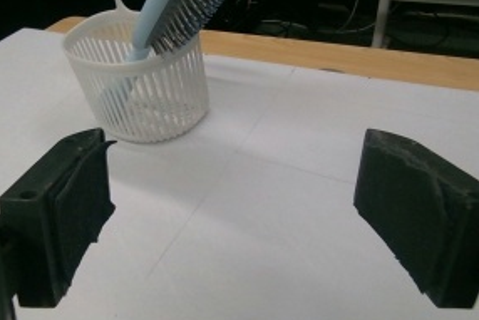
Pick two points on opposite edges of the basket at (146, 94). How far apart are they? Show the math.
True size: about 15.9 cm
Edges: (85, 20), (194, 124)
Size in pixels = sqrt((194 - 85)^2 + (124 - 20)^2) = 151 px
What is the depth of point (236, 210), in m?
0.280
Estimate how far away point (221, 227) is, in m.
0.271
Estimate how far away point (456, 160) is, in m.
0.281
